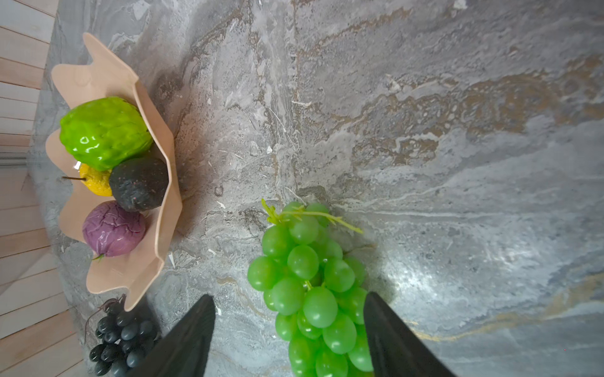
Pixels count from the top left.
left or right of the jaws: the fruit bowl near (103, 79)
To grasp the fruit bowl near (103, 79), the jaws have to slide left.
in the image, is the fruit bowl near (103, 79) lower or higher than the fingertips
The fruit bowl near (103, 79) is higher in the image.
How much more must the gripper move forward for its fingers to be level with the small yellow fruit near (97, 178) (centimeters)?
Measured along the approach axis, the fingertips are short of the small yellow fruit near (97, 178) by 15.5 centimeters.
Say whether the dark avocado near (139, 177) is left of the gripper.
Yes
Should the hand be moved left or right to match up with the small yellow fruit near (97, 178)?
With respect to the fingers, the small yellow fruit near (97, 178) is located on the left.
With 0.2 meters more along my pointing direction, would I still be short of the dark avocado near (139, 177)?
No
